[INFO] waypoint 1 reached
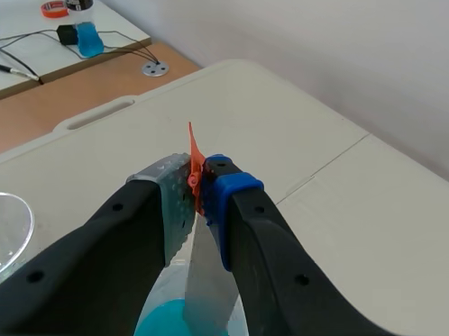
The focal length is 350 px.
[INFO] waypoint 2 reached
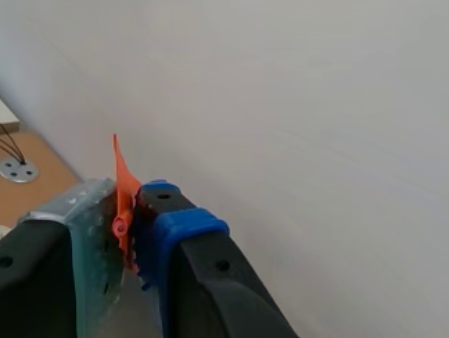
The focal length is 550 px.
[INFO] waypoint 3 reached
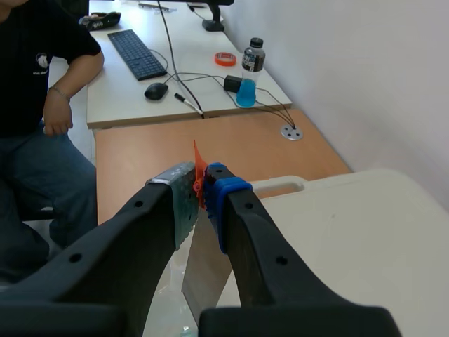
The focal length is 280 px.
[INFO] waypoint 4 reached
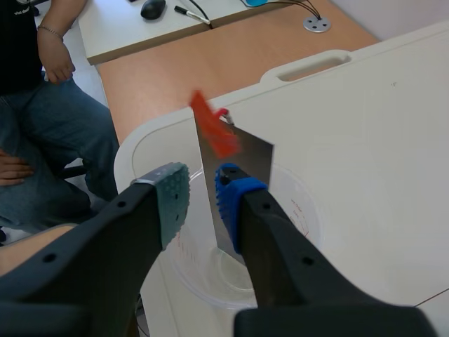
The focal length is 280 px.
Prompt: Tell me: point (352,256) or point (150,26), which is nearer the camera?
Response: point (352,256)

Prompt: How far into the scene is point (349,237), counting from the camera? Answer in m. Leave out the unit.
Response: 0.239

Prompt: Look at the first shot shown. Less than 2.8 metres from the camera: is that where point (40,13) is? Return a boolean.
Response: True

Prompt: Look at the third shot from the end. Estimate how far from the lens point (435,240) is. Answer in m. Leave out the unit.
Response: 0.615

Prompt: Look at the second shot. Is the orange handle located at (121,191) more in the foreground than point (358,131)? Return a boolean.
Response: True

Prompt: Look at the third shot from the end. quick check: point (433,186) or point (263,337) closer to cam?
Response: point (263,337)

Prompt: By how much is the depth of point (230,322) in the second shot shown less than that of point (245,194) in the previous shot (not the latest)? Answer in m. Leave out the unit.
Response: 0.026

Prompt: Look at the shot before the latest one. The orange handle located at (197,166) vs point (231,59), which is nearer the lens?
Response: orange handle located at (197,166)

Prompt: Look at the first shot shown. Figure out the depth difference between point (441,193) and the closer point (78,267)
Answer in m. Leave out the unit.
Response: 0.348

